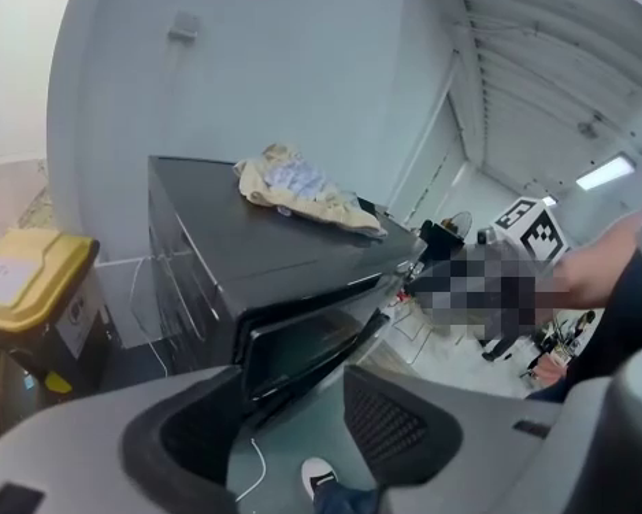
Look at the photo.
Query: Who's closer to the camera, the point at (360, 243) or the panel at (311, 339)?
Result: The panel at (311, 339).
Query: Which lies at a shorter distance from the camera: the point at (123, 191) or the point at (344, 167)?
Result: The point at (123, 191).
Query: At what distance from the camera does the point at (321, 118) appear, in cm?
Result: Approximately 92.6 centimetres.
